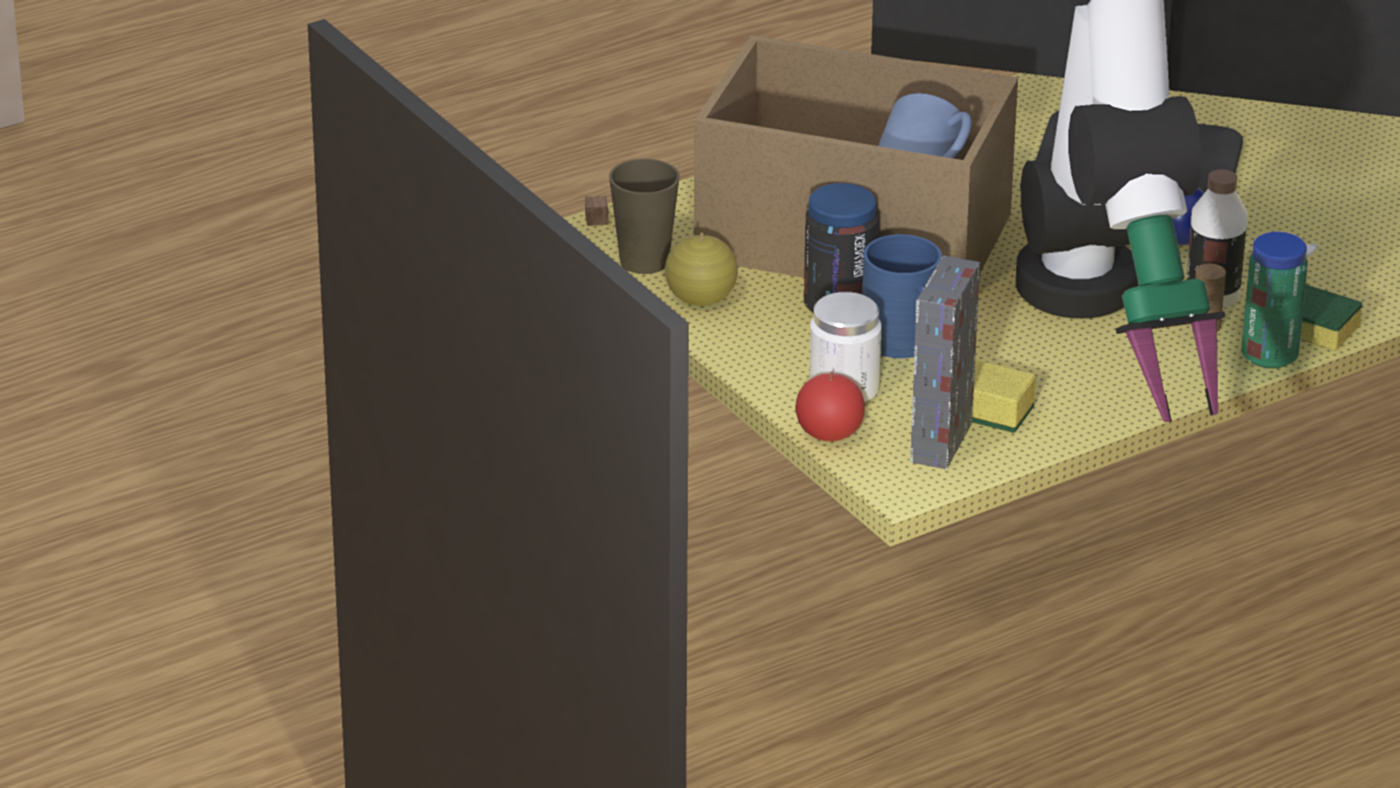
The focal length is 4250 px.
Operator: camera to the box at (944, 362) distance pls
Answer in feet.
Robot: About 13.7 ft.
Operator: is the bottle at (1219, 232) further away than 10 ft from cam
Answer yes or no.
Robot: Yes.
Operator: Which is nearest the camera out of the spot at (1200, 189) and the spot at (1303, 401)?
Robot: The spot at (1200, 189).
